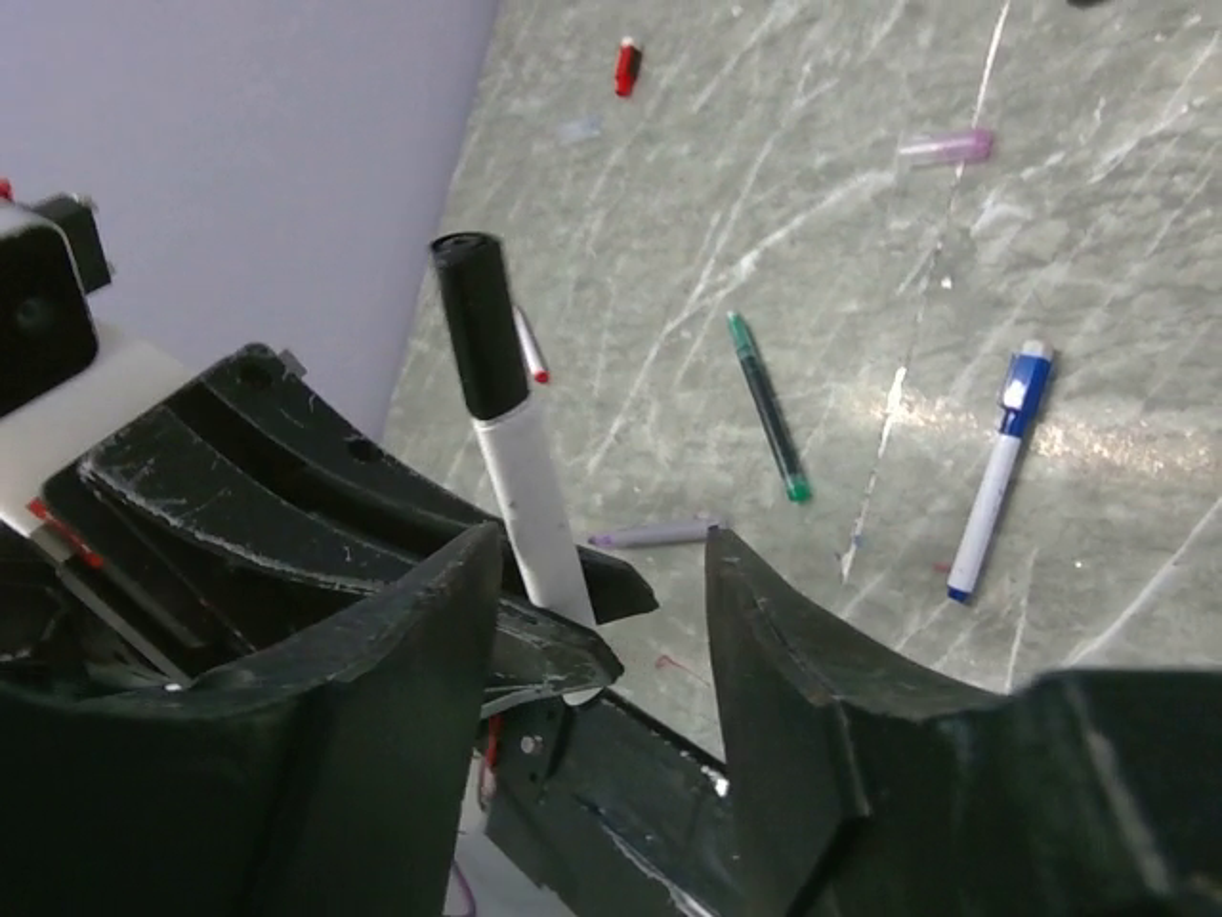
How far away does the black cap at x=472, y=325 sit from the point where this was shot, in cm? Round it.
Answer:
Approximately 12 cm.
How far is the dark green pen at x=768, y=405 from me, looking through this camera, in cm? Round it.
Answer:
40 cm or so.
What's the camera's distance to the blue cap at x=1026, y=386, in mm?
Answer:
That's 299 mm.
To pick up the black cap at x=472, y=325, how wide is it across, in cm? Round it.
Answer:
Around 1 cm across.
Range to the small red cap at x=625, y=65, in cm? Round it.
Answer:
The depth is 53 cm.
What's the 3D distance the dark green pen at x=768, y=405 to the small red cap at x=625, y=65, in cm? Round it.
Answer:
Around 30 cm.
